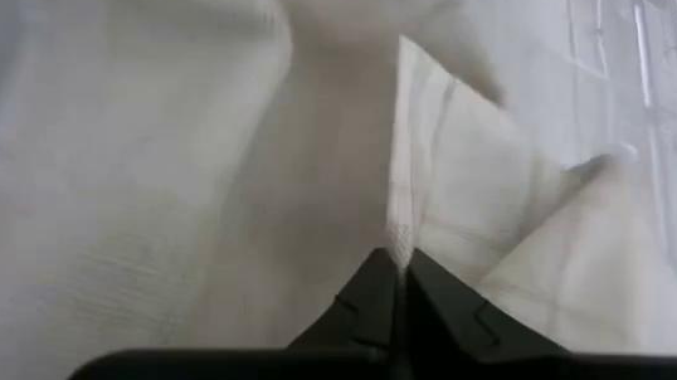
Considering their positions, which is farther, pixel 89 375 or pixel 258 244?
pixel 258 244

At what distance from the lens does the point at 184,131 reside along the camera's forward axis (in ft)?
0.456

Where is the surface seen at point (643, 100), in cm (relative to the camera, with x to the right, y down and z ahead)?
(22.2, -6.6, 28.2)

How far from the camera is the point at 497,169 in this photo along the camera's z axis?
0.646 ft

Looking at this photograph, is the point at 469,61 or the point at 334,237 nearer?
the point at 334,237

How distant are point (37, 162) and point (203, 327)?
0.220ft

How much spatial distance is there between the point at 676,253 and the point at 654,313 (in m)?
0.059

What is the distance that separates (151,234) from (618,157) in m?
0.268

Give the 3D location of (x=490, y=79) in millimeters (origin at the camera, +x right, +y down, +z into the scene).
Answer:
(81, -58, 212)

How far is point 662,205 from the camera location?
263mm

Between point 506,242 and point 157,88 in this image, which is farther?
point 506,242

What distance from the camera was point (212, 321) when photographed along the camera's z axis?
12.9 centimetres

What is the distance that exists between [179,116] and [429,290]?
0.104 m

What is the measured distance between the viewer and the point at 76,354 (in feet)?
0.372

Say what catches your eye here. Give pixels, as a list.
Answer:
- towel (395, 229)

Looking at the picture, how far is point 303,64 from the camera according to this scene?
165 millimetres

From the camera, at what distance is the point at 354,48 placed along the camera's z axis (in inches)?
7.00

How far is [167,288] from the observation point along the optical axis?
12.7cm
